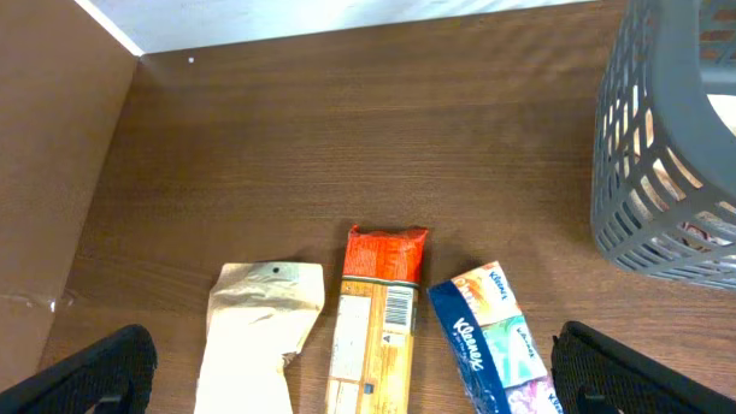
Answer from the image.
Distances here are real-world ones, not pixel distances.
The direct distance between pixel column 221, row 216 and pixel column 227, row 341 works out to 17.8 cm.
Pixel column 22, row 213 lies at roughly 48.8 cm from the camera.
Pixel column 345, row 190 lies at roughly 48.9 cm from the camera.
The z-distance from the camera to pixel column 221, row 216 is 51.8 cm.
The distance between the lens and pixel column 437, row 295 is 36.8 cm.
